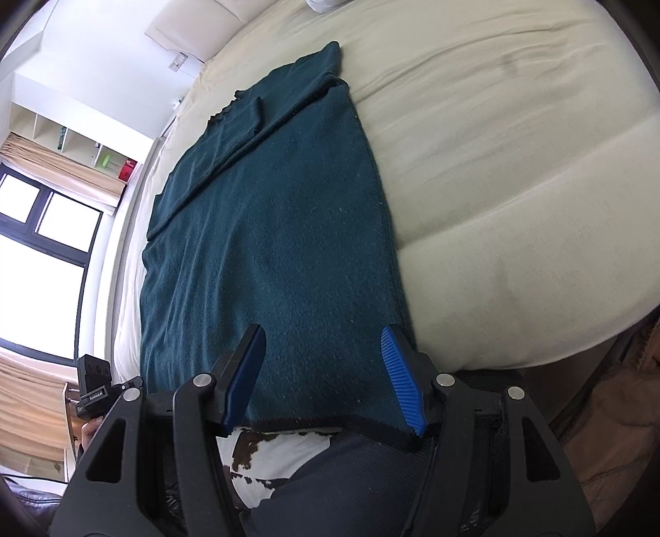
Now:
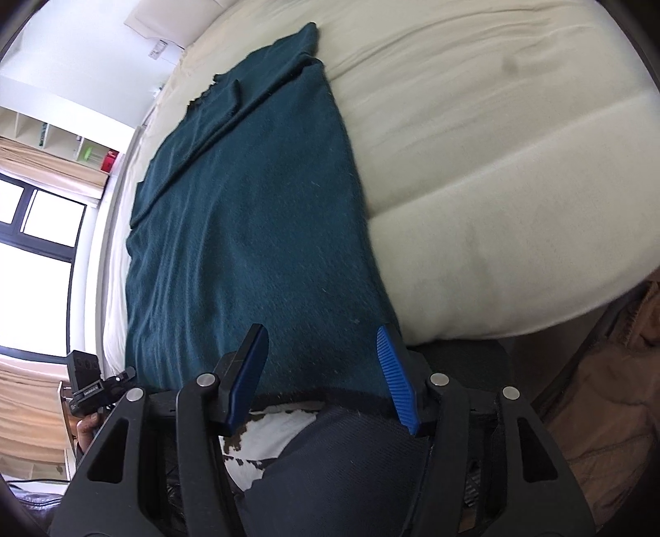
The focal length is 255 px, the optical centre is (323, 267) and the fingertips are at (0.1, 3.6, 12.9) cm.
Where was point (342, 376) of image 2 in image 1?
[365, 405]
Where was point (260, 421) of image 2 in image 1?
[272, 442]
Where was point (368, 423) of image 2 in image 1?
[389, 452]
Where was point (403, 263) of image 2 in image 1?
[433, 296]
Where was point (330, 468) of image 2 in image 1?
[347, 493]
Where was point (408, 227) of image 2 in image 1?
[438, 259]
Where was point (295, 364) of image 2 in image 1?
[316, 392]
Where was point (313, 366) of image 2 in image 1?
[336, 395]
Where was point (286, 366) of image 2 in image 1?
[306, 392]
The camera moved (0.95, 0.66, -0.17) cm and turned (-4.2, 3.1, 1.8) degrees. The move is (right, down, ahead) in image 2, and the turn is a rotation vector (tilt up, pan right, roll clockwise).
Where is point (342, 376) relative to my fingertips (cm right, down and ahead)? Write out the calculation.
Match in image 1: (365, 405)
Lens distortion: too large to triangulate
Depth by eye ≈ 15.3 cm
Right of the camera ≈ 1.2 cm
Down from the camera ≈ 7.1 cm
Offset = (right, down, depth) - fingertips = (1.2, 7.1, 15.3) - (0.1, 3.6, 12.9) = (1.1, 3.5, 2.4) cm
Would closing now pinch that exact spot? no
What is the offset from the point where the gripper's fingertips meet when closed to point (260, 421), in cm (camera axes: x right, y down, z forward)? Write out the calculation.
Match in image 1: (272, 442)
Lens distortion: too large to triangulate
Depth by eye ≈ 26.6 cm
Right of the camera ≈ -7.8 cm
Down from the camera ≈ 19.2 cm
Offset = (right, down, depth) - fingertips = (-7.8, 19.2, 26.6) - (0.1, 3.6, 12.9) = (-7.9, 15.6, 13.7) cm
Would closing now pinch that exact spot? no
